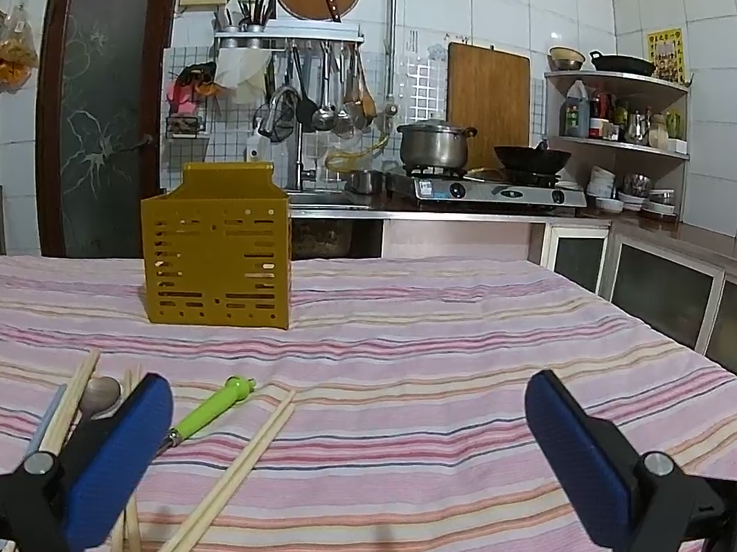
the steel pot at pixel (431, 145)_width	23 cm
